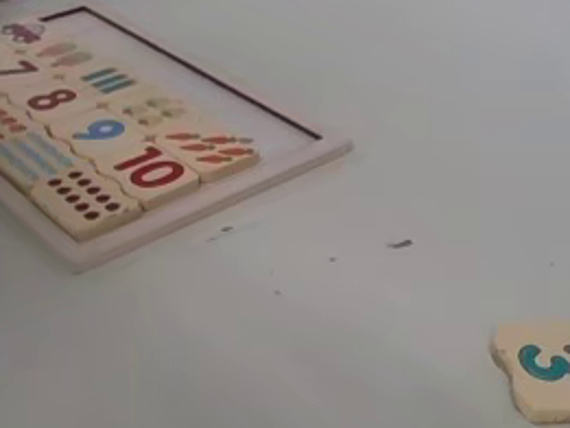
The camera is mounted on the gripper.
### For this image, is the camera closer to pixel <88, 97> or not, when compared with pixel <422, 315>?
nope

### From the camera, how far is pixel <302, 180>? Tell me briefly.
Depth: 32.8 centimeters.

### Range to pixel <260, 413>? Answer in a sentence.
It's about 22.8 centimeters away.

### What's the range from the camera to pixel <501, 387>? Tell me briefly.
Maybe 24.1 centimeters.

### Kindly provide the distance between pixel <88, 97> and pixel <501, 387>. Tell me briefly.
21.6 centimeters

